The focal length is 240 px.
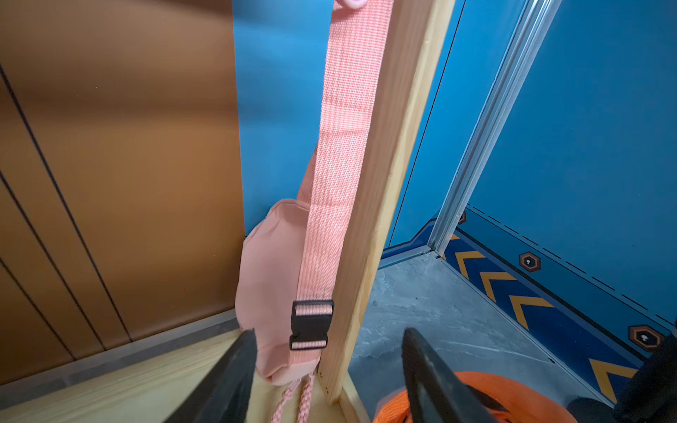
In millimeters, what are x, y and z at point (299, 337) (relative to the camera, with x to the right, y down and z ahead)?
(-33, 129, 250)

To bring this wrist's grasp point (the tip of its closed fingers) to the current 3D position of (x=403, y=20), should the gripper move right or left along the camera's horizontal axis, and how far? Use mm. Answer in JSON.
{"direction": "right", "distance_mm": 45}

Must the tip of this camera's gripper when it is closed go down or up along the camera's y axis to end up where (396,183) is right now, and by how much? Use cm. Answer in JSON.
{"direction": "up", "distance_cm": 6.8}

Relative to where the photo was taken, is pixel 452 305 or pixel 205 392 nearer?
pixel 205 392

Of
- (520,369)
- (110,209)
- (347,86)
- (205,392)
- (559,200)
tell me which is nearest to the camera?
(205,392)

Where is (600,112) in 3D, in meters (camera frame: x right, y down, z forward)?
(0.504, -0.167, 0.442)

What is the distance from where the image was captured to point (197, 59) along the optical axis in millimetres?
275

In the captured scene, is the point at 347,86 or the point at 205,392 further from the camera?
the point at 347,86

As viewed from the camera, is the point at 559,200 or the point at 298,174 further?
the point at 559,200

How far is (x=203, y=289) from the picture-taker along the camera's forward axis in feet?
1.437

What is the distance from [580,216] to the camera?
0.484 metres

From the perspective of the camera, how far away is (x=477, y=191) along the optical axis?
0.659m

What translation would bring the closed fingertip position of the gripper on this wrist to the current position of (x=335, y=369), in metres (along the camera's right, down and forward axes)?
(0.006, 0.156, 0.227)

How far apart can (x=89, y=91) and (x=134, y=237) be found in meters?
0.179

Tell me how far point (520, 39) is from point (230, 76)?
598 millimetres

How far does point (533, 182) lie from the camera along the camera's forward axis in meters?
0.547

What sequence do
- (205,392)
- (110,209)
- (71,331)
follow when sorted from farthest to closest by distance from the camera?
1. (71,331)
2. (110,209)
3. (205,392)

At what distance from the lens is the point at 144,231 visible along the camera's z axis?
1.110 ft

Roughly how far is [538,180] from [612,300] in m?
0.252

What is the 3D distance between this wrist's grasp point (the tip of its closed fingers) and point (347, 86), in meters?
0.146

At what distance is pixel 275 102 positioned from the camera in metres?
0.341

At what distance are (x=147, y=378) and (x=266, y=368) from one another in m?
0.173

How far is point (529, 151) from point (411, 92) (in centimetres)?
56.6

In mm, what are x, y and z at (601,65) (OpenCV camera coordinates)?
(496, -245, 434)

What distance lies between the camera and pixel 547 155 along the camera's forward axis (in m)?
0.517

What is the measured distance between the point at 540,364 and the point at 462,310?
154 mm

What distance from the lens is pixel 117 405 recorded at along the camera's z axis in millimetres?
324
